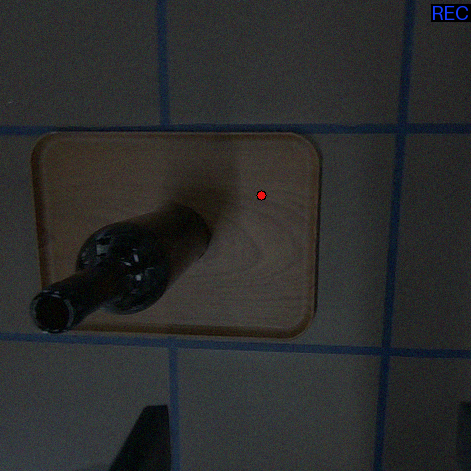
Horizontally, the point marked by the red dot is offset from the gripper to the left.
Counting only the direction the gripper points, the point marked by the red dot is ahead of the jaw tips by 35 centimetres.
